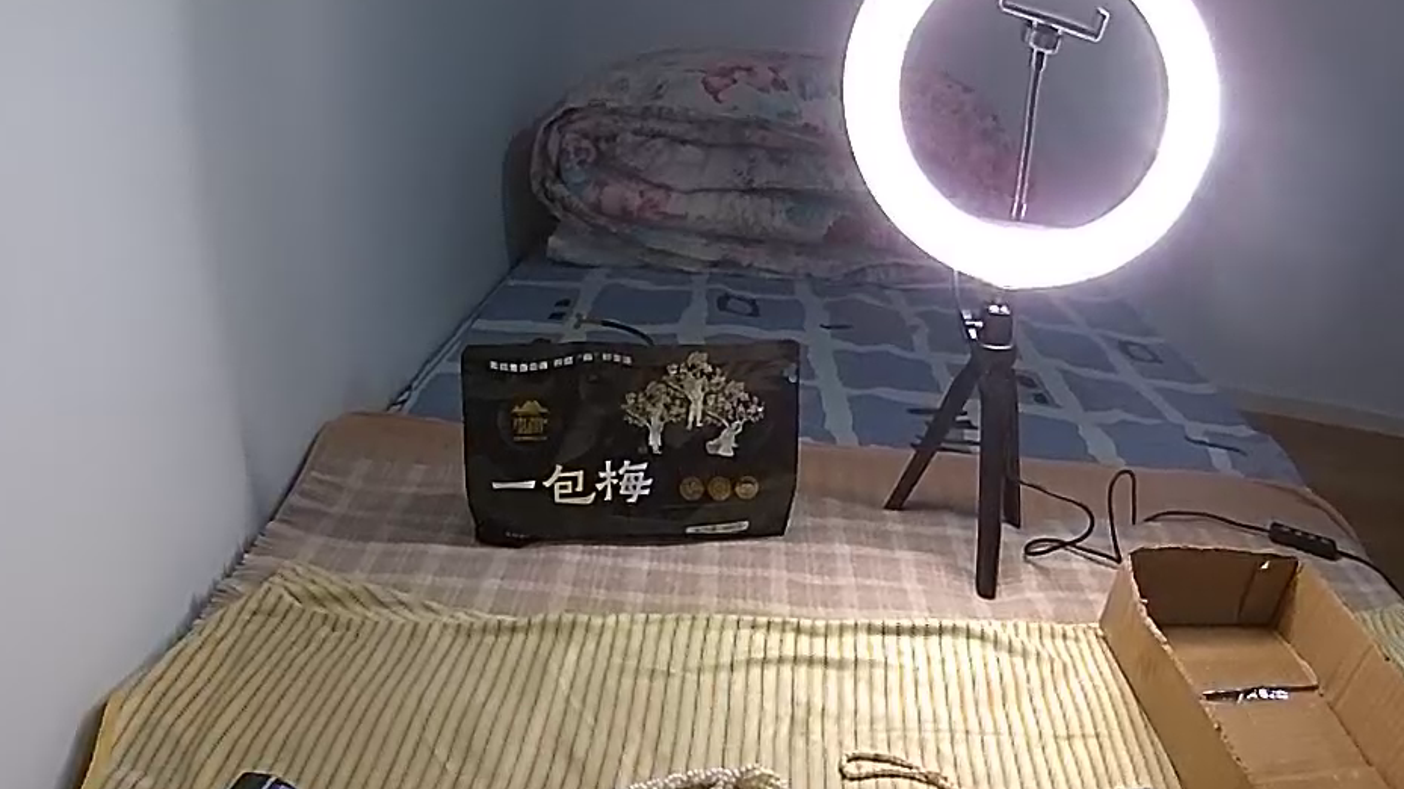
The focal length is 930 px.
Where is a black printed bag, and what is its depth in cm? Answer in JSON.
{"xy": [630, 461], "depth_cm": 65.0}
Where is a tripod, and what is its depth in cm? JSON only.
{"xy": [996, 442], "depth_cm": 63.4}
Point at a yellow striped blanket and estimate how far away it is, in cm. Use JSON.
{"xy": [413, 717], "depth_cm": 49.6}
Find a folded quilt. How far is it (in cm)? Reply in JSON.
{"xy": [697, 168], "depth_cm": 127.2}
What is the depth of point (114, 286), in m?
0.449
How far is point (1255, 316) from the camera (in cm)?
179.6
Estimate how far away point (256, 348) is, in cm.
63.6
